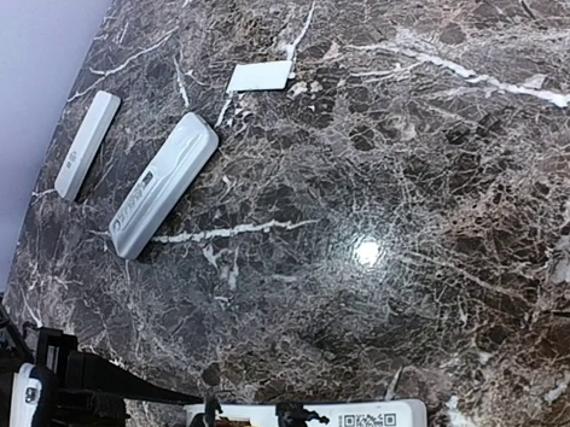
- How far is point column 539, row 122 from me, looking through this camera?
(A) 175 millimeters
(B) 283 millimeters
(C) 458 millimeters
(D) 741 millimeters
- A
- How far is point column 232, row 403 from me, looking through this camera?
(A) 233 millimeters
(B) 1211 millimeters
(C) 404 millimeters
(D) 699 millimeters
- A
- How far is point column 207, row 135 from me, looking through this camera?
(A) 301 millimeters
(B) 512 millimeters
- A
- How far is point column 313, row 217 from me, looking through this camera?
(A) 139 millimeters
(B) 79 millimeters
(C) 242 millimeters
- C
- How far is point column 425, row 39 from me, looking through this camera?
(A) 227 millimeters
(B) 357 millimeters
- A
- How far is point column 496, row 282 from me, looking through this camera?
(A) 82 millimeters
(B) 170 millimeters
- B
